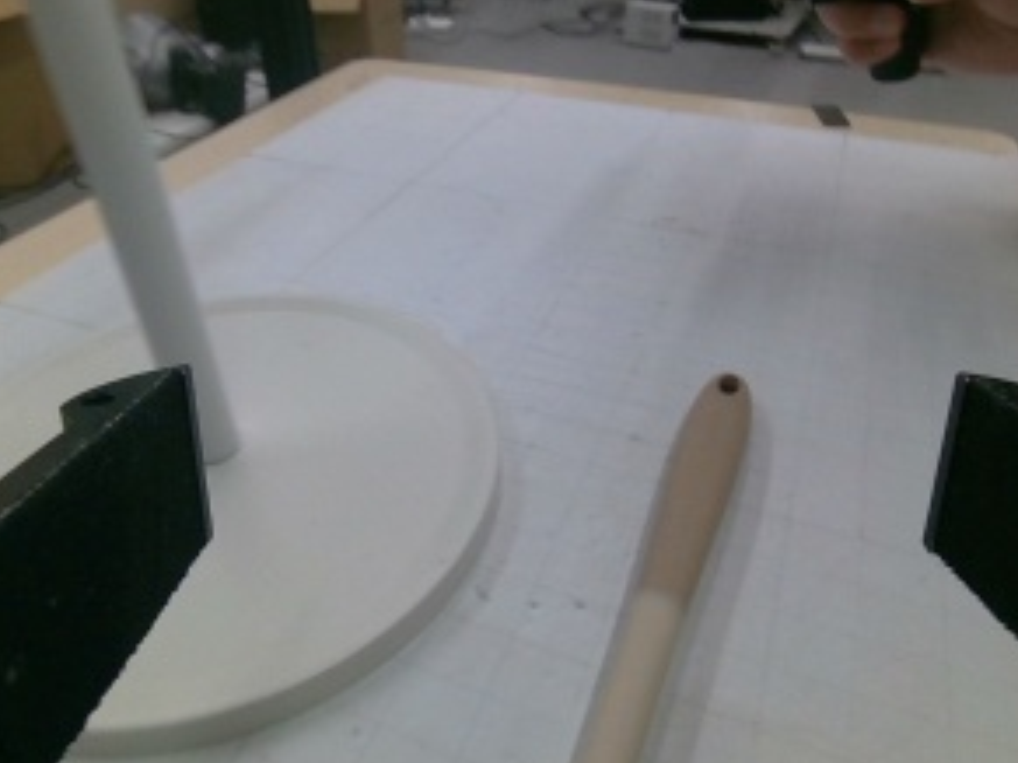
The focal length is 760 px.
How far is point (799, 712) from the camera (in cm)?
20.7
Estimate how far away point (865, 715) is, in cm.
20.6
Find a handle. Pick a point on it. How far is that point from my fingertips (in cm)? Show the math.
Where the fingertips would meet: pixel (554, 407), depth: about 11.4 cm
Handle: pixel (704, 460), depth: about 26.6 cm
Ahead = object depth - fingertip depth = 26.6 - 11.4 = 15.2 cm
Right of the fingertips: about 6.6 cm
Down from the fingertips: about 2.9 cm
Total distance = sqrt(ahead^2 + right^2 + down^2) = sqrt(15.2^2 + 6.6^2 + 2.9^2) = 16.8 cm
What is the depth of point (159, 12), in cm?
268.8
